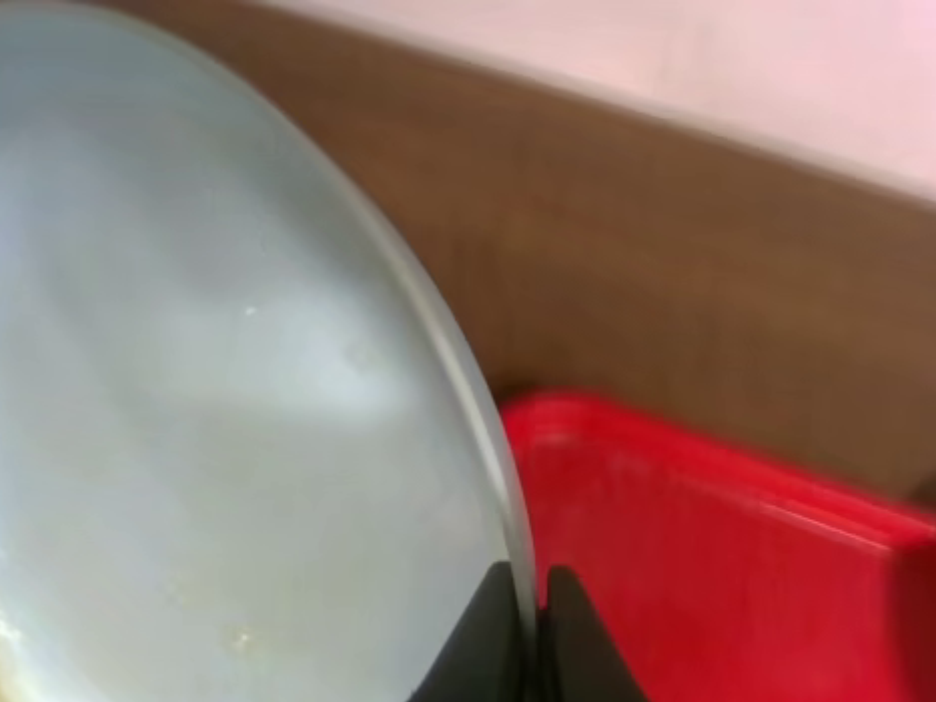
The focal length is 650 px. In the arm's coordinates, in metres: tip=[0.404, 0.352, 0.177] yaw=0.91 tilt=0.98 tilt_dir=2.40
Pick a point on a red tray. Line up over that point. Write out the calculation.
Red tray: at (790, 594)
Spot straight below the gripper: (473, 695)
Offset right in the picture ≈ 0.136 m
Offset up in the picture ≈ 0.041 m
Picture right, in the arm's axes = (cos(yaw), sin(yaw)) = (cos(0.91), sin(0.91)) = (0.614, 0.790)
Picture up, in the arm's axes = (-sin(yaw), cos(yaw)) = (-0.790, 0.614)
Move = offset right * picture right + offset up * picture up = 0.136 * (0.614, 0.790) + 0.041 * (-0.790, 0.614) = (0.051, 0.133) m
Target = tip + move = (0.404, 0.352) + (0.051, 0.133) = (0.455, 0.485) m
Length of the move = sqrt(0.051^2 + 0.133^2) = 0.142 m
Lined up already (within 0.02 m)? 0.142 >= 0.02, so no
